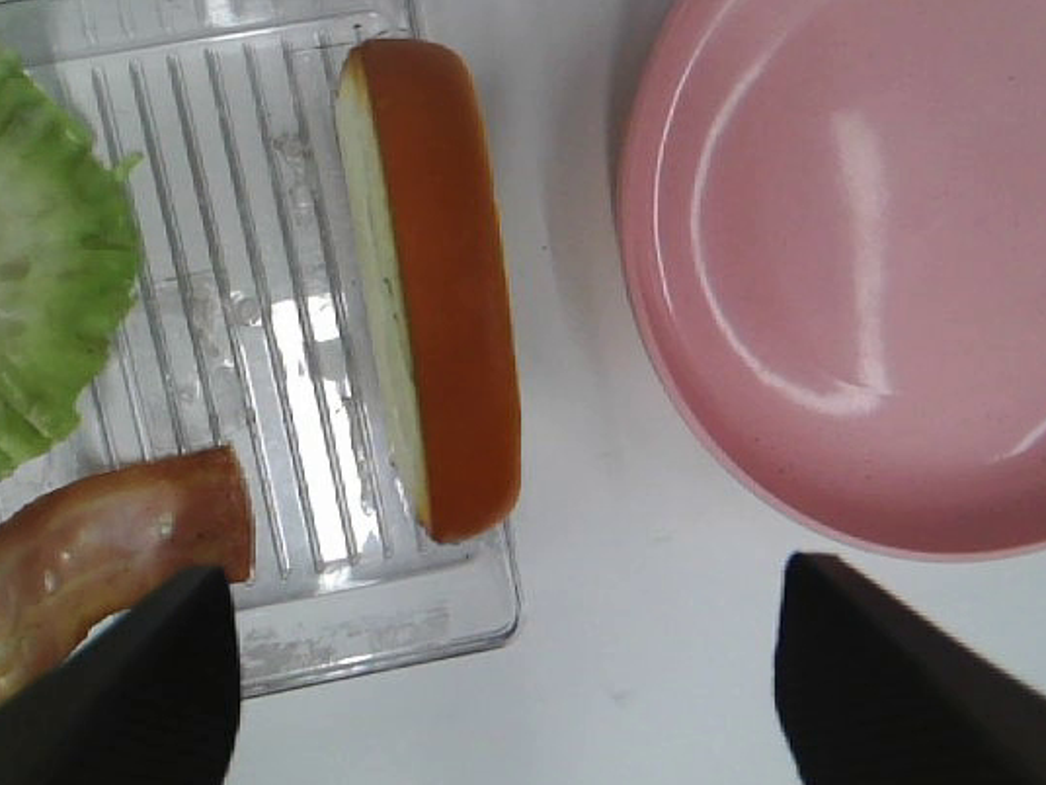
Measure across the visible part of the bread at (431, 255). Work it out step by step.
Actual size ≈ 9.3 cm
Edge pixels: (396, 39), (477, 534)
Size in the image = √((477 - 396)² + (534 - 39)²) = 502 px
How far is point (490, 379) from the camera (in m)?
0.167
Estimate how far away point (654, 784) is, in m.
0.325
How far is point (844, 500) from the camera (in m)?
0.304
